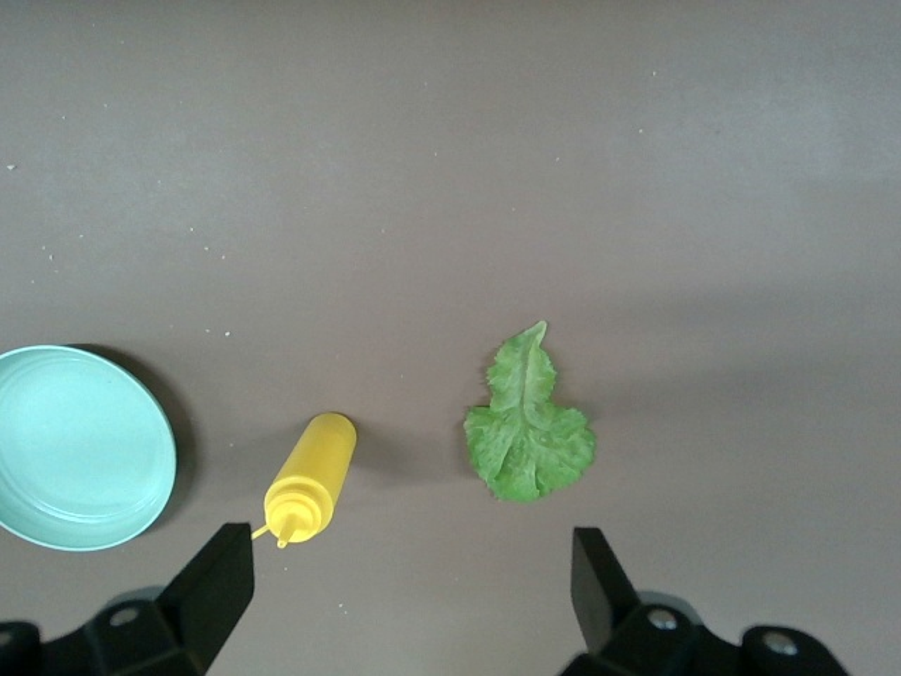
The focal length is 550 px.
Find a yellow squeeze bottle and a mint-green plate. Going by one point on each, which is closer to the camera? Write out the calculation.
Yellow squeeze bottle: at (301, 496), depth: about 36.1 cm
Mint-green plate: at (86, 435), depth: about 50.4 cm
Compare the depths: 36.1 < 50.4
Closer to the camera: yellow squeeze bottle
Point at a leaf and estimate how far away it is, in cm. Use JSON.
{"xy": [530, 444], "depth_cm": 49.9}
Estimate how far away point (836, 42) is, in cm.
43.8
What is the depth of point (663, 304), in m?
0.483
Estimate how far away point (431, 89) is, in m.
0.445
